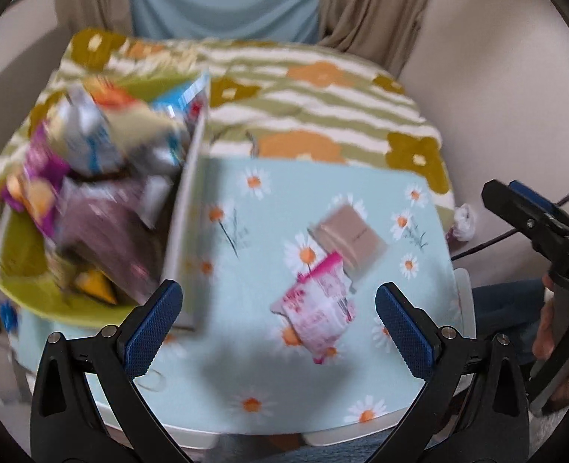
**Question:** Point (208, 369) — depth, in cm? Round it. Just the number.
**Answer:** 22

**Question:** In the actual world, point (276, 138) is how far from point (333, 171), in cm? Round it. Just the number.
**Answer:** 33

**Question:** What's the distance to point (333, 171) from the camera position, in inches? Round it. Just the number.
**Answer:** 15

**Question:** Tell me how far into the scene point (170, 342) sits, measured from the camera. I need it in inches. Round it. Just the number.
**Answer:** 9

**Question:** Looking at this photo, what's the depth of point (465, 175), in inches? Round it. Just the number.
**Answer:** 30

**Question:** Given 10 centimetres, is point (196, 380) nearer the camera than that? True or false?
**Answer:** False.

